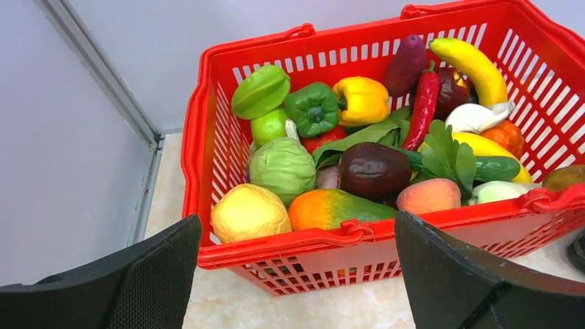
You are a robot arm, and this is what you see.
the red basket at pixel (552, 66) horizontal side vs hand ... right
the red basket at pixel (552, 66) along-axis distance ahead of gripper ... 0.264 m
